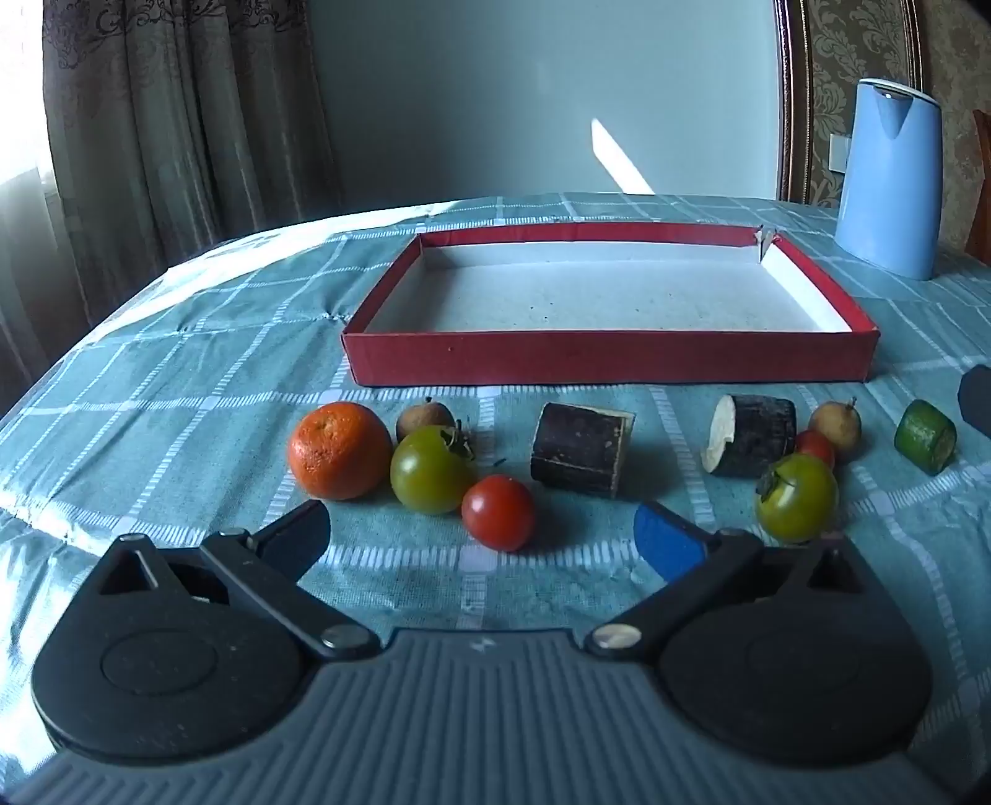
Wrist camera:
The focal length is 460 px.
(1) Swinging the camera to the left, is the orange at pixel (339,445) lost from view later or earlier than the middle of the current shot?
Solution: later
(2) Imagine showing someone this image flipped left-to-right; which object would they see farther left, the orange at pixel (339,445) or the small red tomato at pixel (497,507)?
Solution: the small red tomato
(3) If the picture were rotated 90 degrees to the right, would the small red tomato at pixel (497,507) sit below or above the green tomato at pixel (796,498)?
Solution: above
